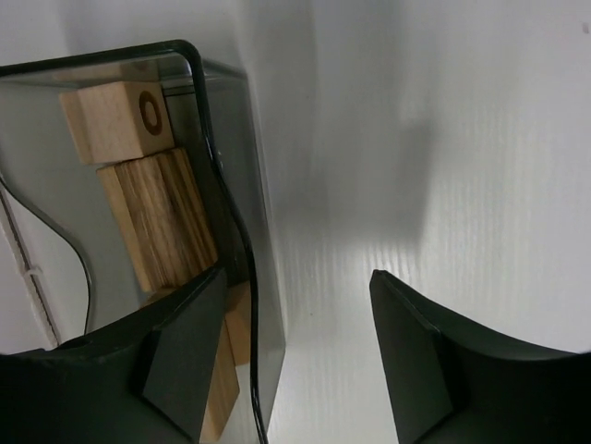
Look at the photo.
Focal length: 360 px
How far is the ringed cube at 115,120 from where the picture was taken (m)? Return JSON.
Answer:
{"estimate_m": 0.142}
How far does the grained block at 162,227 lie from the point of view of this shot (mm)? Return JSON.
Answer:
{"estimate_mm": 154}
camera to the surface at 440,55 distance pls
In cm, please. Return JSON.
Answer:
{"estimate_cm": 14.8}
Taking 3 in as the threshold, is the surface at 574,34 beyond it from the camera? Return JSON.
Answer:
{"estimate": true}
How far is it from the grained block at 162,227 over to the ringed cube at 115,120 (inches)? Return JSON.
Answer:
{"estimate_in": 1.8}
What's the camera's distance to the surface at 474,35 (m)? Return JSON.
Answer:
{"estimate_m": 0.144}
